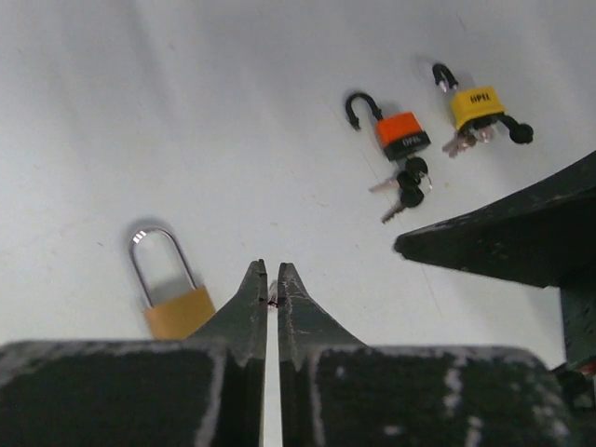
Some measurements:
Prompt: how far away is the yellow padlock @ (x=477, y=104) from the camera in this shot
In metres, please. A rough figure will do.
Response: 0.43 m

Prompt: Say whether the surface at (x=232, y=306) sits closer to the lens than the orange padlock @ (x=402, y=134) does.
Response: Yes

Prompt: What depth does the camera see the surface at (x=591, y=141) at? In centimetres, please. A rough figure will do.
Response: 48 cm

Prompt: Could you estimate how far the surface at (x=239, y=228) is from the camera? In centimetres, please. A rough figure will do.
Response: 38 cm

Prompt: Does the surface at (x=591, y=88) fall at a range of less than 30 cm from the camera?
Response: No

